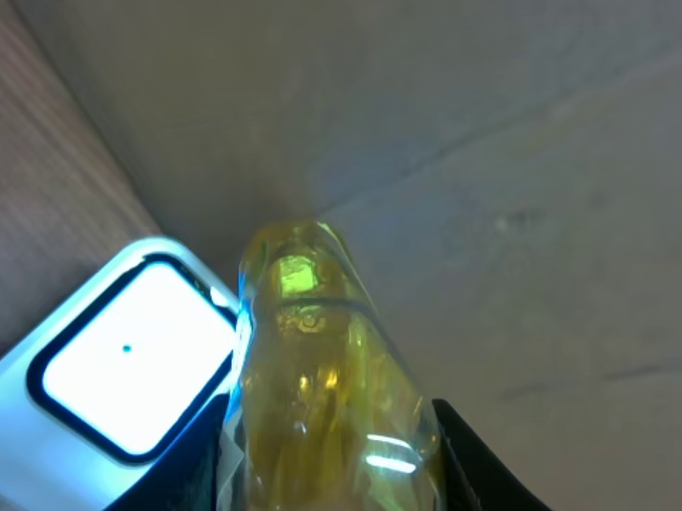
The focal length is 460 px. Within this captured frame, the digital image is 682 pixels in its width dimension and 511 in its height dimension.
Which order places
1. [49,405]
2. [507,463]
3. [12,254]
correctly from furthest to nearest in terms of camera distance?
[507,463], [12,254], [49,405]

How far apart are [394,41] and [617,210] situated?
0.413ft

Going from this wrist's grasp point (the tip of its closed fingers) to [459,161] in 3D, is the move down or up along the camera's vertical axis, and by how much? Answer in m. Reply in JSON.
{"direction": "up", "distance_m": 0.080}

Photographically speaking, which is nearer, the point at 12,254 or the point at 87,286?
the point at 87,286

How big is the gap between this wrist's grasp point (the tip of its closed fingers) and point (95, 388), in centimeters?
15.7

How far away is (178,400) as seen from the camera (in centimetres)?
22.5

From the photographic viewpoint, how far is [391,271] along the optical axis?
269mm

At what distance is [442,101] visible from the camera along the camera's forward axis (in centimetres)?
21.4

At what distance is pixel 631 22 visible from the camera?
0.17 meters

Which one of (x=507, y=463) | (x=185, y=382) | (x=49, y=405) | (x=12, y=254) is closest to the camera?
(x=49, y=405)

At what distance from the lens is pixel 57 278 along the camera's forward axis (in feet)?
0.89

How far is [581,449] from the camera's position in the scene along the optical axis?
0.26 meters

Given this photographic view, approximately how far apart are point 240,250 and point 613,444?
0.25 meters

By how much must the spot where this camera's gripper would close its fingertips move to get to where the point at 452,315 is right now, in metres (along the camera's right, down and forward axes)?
(0.063, 0.000, 0.167)

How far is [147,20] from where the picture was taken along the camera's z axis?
0.28 metres

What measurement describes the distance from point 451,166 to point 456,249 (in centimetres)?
4.4

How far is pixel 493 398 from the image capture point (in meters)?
0.27

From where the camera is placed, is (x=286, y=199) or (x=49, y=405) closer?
(x=49, y=405)

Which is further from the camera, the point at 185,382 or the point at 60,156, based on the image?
the point at 60,156

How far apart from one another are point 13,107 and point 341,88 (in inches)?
8.19

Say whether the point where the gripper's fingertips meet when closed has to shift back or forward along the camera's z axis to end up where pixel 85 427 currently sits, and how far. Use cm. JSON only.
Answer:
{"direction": "forward", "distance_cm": 10.5}

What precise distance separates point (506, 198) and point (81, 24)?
0.956ft

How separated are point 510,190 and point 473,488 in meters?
0.18

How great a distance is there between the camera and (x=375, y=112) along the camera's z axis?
23.2cm

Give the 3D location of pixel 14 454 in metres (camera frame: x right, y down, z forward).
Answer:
(-0.136, 0.083, 0.192)

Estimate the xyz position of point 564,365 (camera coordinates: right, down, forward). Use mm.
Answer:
(119, 58, 242)

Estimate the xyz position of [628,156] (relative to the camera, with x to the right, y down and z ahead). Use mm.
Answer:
(119, -41, 188)
